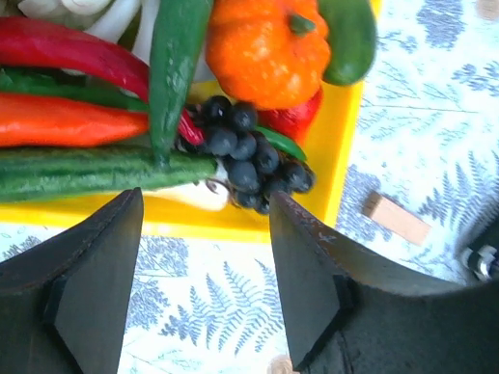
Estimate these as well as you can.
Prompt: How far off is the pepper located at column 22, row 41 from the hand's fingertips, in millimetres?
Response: Around 152mm to the pepper located at column 22, row 41.

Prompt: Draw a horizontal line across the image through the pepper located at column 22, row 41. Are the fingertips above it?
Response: No.

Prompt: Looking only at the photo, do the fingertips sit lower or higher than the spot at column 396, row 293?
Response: The fingertips are higher in the photo.

